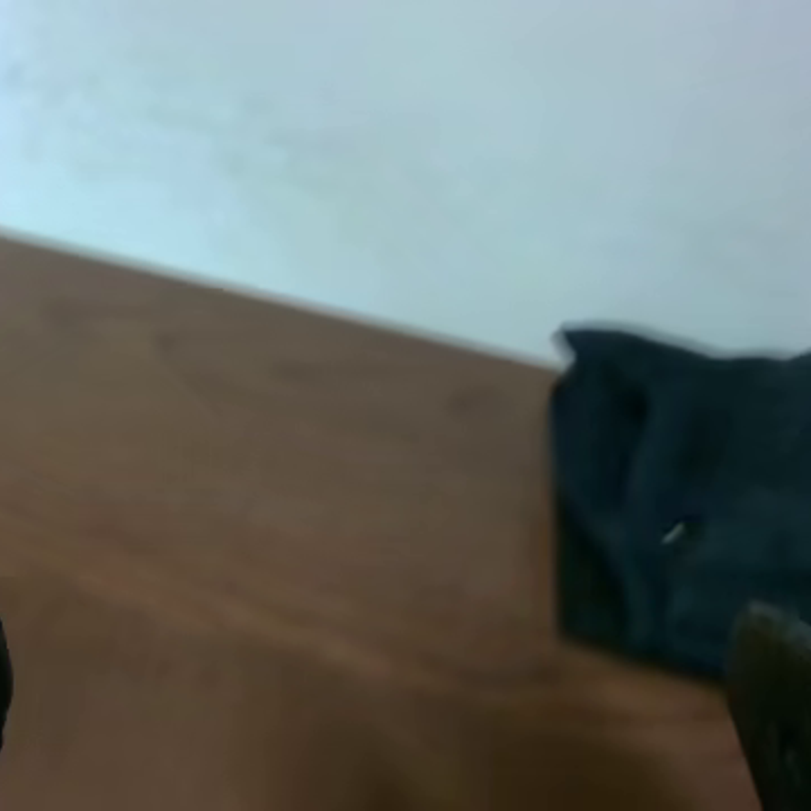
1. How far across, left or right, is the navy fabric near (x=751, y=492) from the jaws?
I'd say 23.4 cm right.
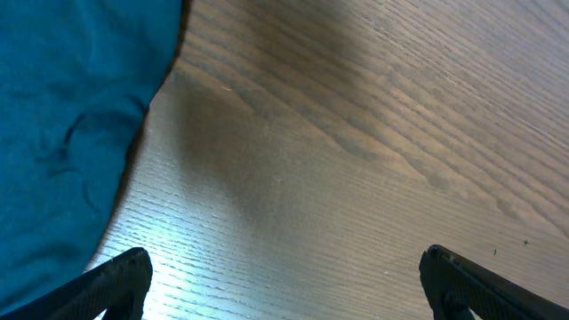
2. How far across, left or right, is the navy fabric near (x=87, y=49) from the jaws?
I'd say 11.3 cm left.
